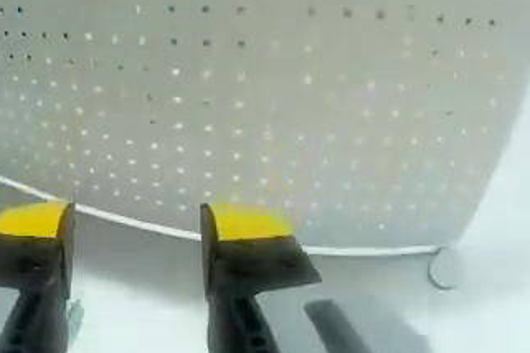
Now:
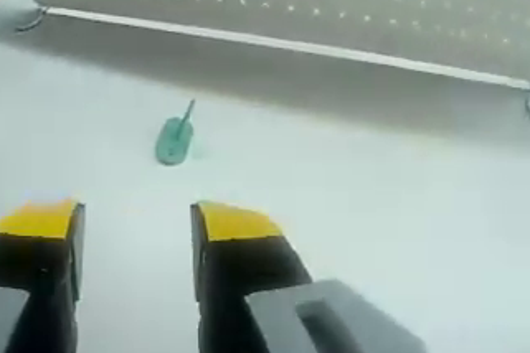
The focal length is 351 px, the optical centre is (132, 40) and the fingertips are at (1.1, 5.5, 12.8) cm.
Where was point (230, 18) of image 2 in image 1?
[142, 203]
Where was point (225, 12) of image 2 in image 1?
[139, 193]
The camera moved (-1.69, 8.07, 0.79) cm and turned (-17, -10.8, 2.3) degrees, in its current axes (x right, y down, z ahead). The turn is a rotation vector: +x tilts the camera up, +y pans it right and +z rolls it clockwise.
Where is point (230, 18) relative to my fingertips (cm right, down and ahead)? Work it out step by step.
Same point in image 1: (142, 203)
Lens distortion: too large to triangulate
Estimated depth ≈ 36.3 cm
Right of the camera ≈ 10.4 cm
Down from the camera ≈ -2.3 cm
Offset = (right, down, depth) - fingertips = (10.4, -2.3, 36.3) - (1.1, 5.5, 12.8) = (9.3, -7.8, 23.5) cm
If I closed now, would that point be between the fingertips? no
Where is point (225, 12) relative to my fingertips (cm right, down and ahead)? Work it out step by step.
Same point in image 1: (139, 193)
Lens distortion: too large to triangulate
Estimated depth ≈ 36.2 cm
Right of the camera ≈ 9.9 cm
Down from the camera ≈ -3.0 cm
Offset = (right, down, depth) - fingertips = (9.9, -3.0, 36.2) - (1.1, 5.5, 12.8) = (8.8, -8.5, 23.4) cm
If I closed now, would that point be between the fingertips? no
